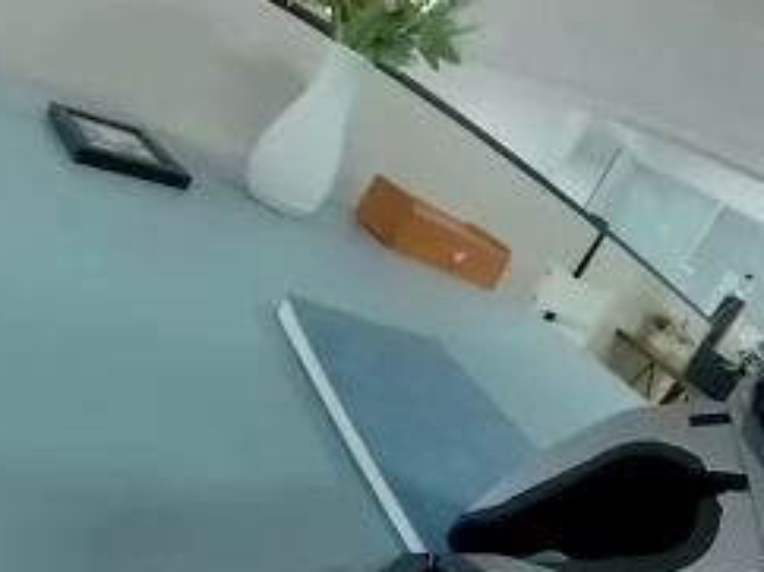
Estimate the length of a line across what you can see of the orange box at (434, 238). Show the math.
Physical span ≈ 26.6 cm
Edge pixels: (362, 201), (502, 274)
Span in pixels = sqrt((502 - 362)^2 + (274 - 201)^2) = 158 px
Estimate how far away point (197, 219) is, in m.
0.373
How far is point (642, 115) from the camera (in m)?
3.506
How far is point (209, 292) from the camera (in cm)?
27.7
